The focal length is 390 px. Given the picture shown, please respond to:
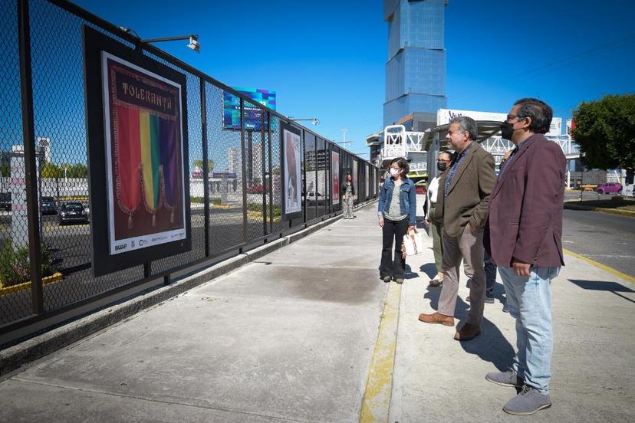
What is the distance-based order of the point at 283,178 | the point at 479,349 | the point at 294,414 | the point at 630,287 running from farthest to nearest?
the point at 283,178 → the point at 630,287 → the point at 479,349 → the point at 294,414

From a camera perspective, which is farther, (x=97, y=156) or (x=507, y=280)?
(x=97, y=156)

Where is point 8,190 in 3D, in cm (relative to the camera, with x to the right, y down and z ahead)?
(-263, -18, 334)

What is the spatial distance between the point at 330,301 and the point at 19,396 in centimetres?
298

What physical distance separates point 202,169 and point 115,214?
6.10 feet

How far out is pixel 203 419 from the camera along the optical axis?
2309 mm

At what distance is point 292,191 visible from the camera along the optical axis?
9.45m

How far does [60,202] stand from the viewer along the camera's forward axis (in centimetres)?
356

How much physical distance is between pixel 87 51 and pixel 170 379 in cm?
284

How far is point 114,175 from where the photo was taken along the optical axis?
3.77m

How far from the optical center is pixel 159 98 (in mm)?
4445

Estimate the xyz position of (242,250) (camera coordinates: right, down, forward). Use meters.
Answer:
(-1.35, 0.71, 7.07)

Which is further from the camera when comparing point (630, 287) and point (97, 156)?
point (630, 287)

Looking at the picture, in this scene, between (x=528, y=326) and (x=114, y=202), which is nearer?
(x=528, y=326)

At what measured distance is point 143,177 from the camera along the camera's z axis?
13.8 ft

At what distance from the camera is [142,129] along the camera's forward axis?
4129mm

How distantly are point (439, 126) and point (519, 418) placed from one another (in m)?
7.56

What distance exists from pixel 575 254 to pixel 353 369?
713 cm

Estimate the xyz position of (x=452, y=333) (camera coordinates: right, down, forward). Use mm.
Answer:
(1264, 1142, 3662)

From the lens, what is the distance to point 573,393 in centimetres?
262

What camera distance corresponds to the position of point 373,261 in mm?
7172

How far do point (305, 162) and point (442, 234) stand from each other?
7862 mm

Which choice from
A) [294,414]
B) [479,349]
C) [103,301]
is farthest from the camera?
[103,301]
